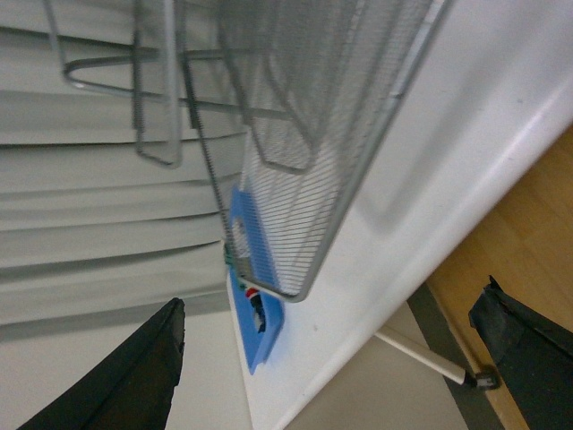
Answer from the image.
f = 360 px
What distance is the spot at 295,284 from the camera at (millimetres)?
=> Approx. 243 mm.
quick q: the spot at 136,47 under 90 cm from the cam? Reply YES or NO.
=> YES.
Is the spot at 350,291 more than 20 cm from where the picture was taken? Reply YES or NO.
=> YES.
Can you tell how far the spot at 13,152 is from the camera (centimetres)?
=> Approx. 56 cm.
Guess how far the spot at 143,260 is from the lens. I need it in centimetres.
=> Approx. 87 cm.
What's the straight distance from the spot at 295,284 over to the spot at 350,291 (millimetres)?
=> Approx. 115 mm.
